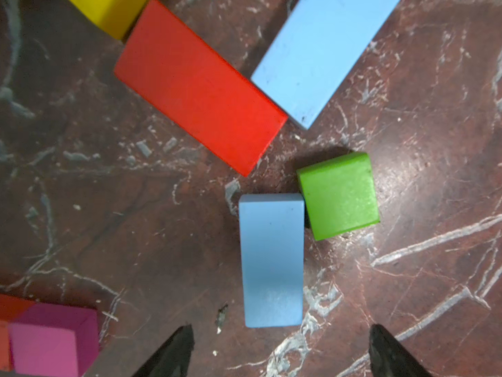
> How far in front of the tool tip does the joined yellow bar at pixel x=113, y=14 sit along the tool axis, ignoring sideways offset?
The approach-axis offset between the TCP and the joined yellow bar at pixel x=113, y=14 is 40 millimeters.
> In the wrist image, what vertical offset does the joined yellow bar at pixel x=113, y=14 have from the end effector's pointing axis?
In the eye-in-hand camera, the up/down gap between the gripper's aim and the joined yellow bar at pixel x=113, y=14 is 108 millimeters up.
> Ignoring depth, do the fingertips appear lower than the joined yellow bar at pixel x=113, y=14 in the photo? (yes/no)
Yes.
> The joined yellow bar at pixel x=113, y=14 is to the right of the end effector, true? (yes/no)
No.
